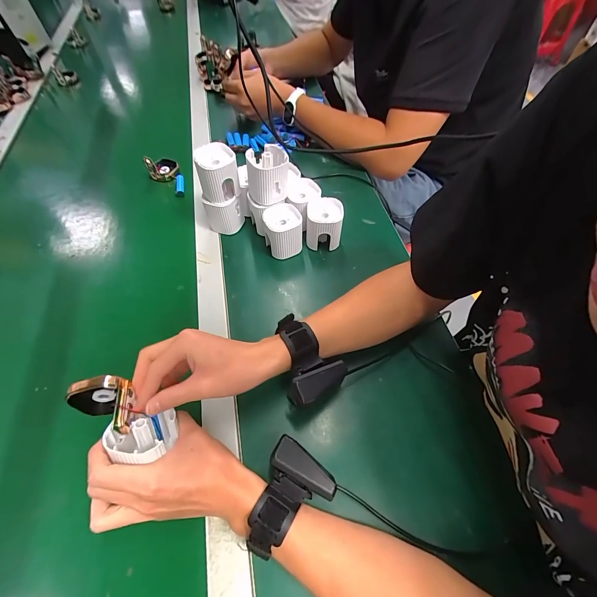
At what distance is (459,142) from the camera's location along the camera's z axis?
2.169ft

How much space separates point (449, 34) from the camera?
1.548 ft

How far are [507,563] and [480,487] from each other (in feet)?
0.201

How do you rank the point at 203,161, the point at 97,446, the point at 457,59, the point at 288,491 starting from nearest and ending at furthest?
the point at 97,446 → the point at 288,491 → the point at 203,161 → the point at 457,59

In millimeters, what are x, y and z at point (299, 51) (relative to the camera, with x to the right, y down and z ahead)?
(0, -620, 777)

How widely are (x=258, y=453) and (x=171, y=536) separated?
113mm

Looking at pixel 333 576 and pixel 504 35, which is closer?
pixel 333 576

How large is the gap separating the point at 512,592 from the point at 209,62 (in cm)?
126.5

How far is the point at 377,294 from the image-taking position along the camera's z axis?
14.30 inches

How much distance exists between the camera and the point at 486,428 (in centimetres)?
34.8

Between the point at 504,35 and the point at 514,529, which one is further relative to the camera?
the point at 504,35

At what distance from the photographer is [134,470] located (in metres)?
0.251

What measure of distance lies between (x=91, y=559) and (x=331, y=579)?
0.790 feet

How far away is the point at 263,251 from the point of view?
0.511 meters

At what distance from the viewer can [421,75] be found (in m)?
0.510

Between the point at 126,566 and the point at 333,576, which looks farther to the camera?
the point at 126,566

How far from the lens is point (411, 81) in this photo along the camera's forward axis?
20.44 inches

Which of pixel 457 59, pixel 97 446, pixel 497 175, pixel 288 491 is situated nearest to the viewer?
pixel 497 175

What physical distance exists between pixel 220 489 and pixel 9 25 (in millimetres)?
1459

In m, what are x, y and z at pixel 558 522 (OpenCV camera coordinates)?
(0.179, 0.155, 0.210)

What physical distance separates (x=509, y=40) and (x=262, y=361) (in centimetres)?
67.2

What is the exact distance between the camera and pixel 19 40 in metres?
0.962

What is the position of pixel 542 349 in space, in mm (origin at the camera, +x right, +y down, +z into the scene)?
(169, 35, 214)
